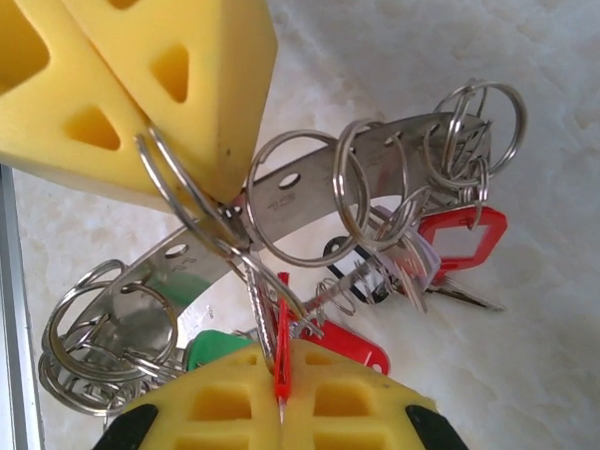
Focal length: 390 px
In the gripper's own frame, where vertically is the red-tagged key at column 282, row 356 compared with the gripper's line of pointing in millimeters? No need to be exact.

up by 16

